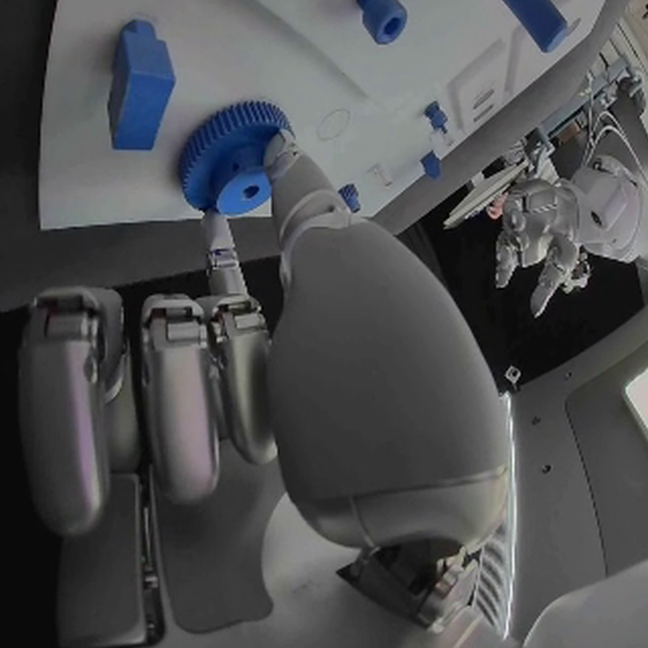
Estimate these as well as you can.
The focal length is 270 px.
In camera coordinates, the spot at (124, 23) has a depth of 43 mm.
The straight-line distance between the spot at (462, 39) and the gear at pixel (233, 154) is 150 mm.
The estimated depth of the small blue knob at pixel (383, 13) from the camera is 60 mm.
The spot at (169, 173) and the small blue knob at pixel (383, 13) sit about 108 mm from each other.
